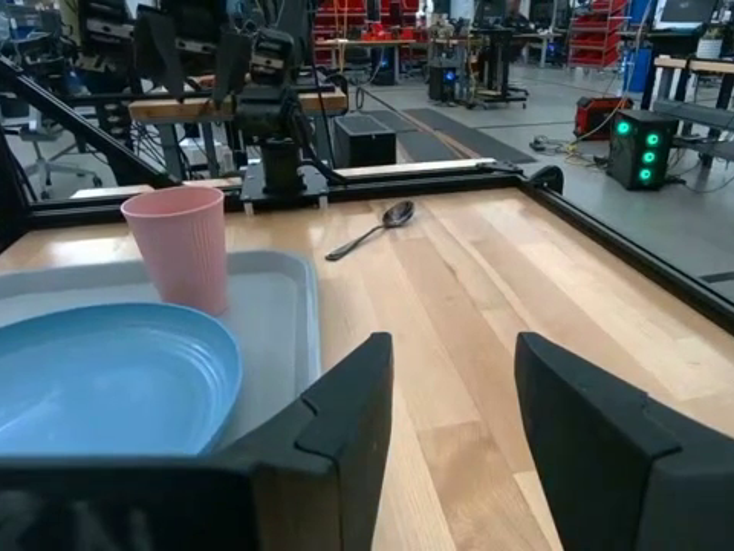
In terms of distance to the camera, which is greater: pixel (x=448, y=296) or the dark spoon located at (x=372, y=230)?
Farther: the dark spoon located at (x=372, y=230)
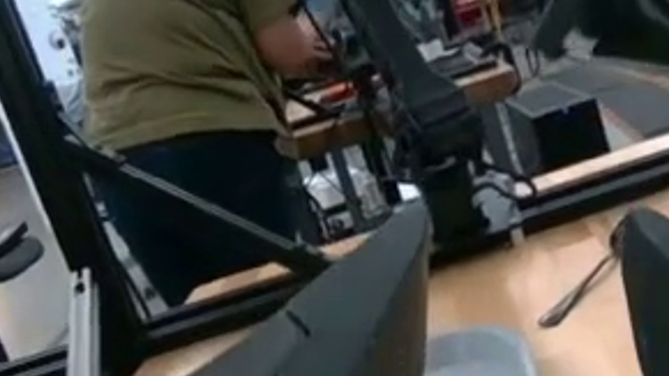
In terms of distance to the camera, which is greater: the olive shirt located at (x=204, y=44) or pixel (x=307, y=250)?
Farther: the olive shirt located at (x=204, y=44)
